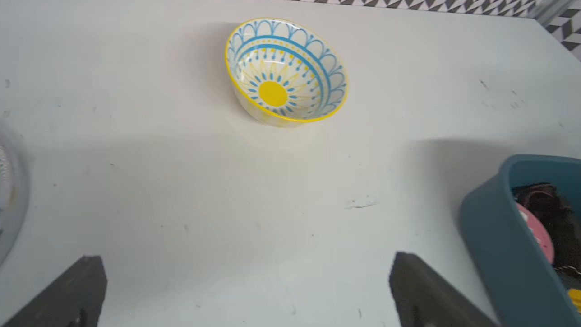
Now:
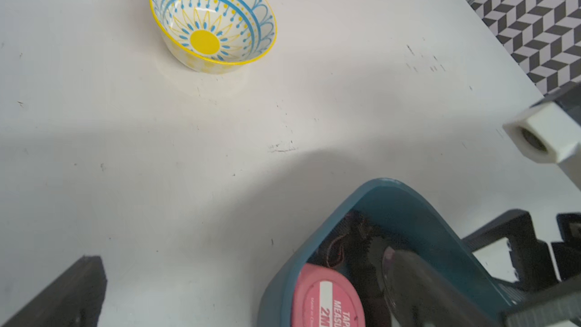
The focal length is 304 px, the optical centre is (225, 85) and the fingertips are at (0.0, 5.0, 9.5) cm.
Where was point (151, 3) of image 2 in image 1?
[227, 63]
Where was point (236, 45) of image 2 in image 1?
[304, 95]
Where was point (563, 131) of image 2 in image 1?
out of view
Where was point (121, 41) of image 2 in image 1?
[194, 98]
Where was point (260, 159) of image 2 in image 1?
[338, 216]
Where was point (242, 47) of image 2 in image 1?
[310, 97]
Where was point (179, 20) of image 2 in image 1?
[247, 73]
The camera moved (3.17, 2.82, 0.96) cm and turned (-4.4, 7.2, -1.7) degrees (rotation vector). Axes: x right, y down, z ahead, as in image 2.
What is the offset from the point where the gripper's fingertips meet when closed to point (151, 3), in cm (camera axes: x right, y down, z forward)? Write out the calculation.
Match in image 1: (227, 63)
Lens distortion: small, but non-square pixels can throw off triangulation
Estimated depth ≈ 26.8 cm
Right of the camera ≈ -6.5 cm
Down from the camera ≈ -6.7 cm
Offset = (right, down, depth) - fingertips = (-6.5, -6.7, 26.8) - (0.0, 5.0, 9.5) = (-6.5, -11.7, 17.3) cm
Between the fingers? no
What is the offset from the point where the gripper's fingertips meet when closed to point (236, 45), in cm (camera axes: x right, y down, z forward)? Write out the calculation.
Match in image 1: (304, 95)
Lens distortion: small, but non-square pixels can throw off triangulation
Estimated depth ≈ 34.5 cm
Right of the camera ≈ 1.3 cm
Down from the camera ≈ -4.2 cm
Offset = (right, down, depth) - fingertips = (1.3, -4.2, 34.5) - (0.0, 5.0, 9.5) = (1.3, -9.2, 25.0) cm
Between the fingers? no
